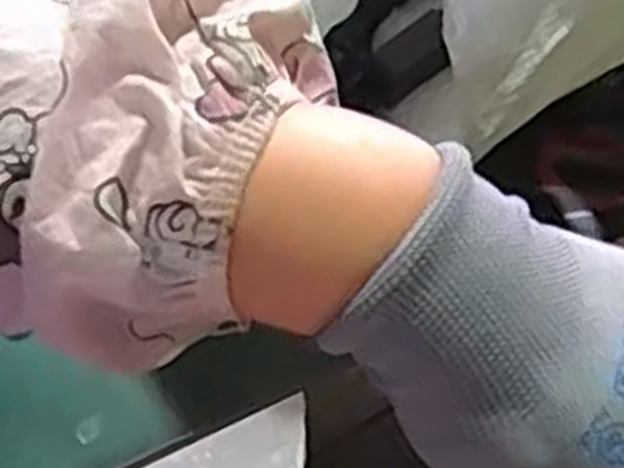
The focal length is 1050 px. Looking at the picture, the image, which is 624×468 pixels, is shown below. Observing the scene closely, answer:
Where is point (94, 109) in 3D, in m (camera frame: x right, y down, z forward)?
(-0.053, -0.030, 0.256)

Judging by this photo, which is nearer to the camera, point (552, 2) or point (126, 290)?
point (126, 290)

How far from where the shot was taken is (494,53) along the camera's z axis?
1.724 feet

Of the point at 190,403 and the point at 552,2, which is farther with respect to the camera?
the point at 190,403

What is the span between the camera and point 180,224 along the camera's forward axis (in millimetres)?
258

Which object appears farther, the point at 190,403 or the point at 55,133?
the point at 190,403

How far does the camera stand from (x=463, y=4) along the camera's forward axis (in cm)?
50.0

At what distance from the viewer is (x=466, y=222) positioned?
0.862ft

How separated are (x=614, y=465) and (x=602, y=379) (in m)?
0.022

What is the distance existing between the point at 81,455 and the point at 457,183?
37.3 centimetres

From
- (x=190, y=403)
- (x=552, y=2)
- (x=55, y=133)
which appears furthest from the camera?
(x=190, y=403)

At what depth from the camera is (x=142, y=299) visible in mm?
270

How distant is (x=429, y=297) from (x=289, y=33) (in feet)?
0.312

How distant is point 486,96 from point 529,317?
0.280 m

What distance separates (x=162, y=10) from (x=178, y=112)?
0.108 ft

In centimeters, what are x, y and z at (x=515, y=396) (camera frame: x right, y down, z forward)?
(5.1, 4.1, 26.7)

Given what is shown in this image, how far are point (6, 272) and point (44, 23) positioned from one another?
6.6 cm

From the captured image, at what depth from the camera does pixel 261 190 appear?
0.860ft

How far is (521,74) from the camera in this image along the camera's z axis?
542 millimetres

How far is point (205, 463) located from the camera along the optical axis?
0.966 metres

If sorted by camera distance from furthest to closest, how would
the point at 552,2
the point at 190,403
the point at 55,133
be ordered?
the point at 190,403
the point at 552,2
the point at 55,133

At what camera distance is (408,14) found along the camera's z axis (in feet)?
2.230

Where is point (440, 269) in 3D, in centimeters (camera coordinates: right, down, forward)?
(3.1, 0.9, 25.9)
